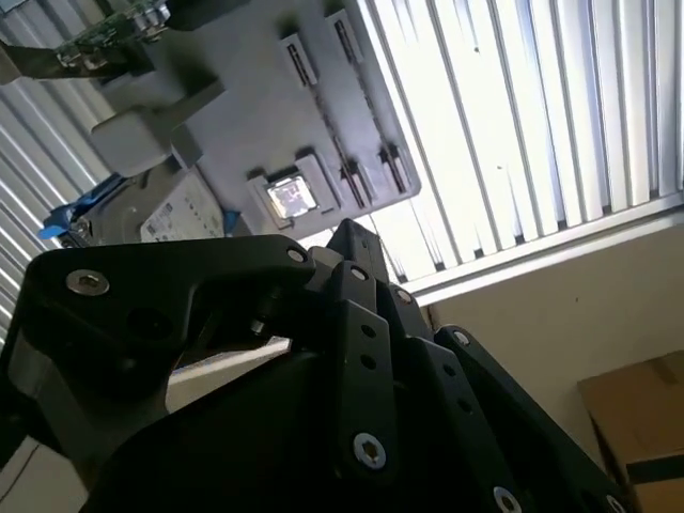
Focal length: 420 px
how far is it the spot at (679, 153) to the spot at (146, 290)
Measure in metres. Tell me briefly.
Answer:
They're about 0.433 meters apart.
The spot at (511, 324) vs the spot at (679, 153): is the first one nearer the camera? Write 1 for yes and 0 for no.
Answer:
0
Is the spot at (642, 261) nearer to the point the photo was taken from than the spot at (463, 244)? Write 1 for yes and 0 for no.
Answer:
0
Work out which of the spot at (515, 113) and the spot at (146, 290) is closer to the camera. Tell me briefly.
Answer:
The spot at (146, 290) is closest.
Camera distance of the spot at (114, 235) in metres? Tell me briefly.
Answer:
That's 0.249 meters.
